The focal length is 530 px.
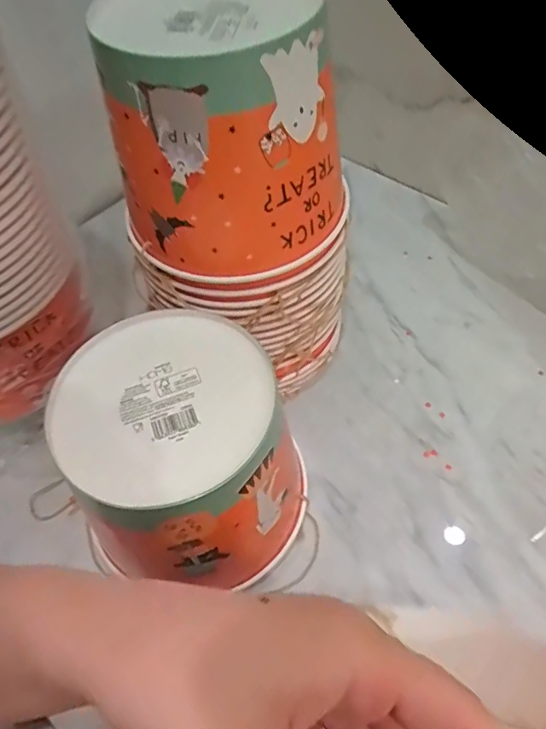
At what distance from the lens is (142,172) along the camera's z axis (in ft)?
0.97

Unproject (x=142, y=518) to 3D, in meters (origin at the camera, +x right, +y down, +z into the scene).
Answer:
(-0.067, 0.079, 0.276)

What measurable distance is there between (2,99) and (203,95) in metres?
0.12

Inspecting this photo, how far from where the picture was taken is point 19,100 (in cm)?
29.4

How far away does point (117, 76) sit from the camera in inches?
10.29

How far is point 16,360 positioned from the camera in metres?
0.38

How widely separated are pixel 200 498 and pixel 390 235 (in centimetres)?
40.5

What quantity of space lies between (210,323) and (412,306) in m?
0.26

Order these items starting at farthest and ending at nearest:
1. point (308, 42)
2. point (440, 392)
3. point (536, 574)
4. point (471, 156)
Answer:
point (471, 156) → point (440, 392) → point (536, 574) → point (308, 42)

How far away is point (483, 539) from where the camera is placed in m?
0.39

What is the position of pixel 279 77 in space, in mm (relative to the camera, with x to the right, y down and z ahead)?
(3, -144, 261)

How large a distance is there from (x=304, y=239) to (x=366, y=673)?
24.9 cm

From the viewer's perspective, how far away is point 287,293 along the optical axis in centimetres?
36.3

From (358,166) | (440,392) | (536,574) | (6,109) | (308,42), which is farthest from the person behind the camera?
(358,166)

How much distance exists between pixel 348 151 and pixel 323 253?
13.09 inches

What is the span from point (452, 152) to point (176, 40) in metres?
0.35

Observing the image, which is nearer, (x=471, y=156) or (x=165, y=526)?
(x=165, y=526)

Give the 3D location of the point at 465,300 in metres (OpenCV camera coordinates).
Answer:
(0.192, -0.063, 0.521)

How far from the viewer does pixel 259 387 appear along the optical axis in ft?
0.98

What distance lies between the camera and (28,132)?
30.5 centimetres

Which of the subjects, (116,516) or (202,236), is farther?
(202,236)

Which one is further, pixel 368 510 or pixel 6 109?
pixel 368 510

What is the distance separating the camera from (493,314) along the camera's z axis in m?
0.51
